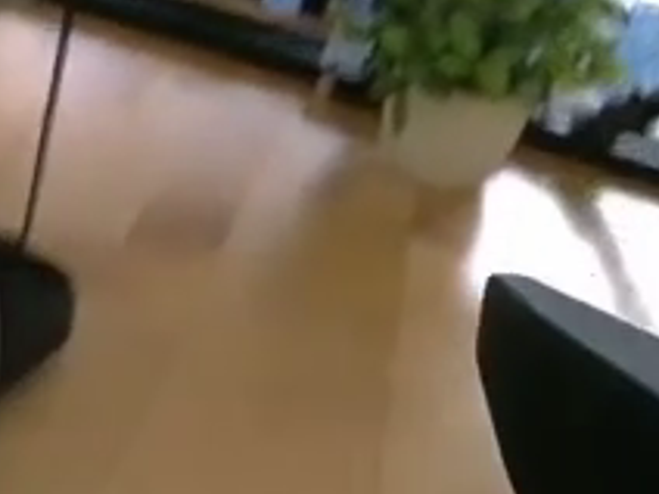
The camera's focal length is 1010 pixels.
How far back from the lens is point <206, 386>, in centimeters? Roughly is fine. I'd estimate 43 centimeters.
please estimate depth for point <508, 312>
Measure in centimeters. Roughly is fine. 11 centimeters.
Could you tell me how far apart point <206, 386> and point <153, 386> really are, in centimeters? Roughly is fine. Straight line: 2 centimeters.
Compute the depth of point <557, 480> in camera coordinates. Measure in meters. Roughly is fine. 0.10 meters.
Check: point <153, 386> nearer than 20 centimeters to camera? no
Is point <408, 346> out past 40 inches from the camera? no
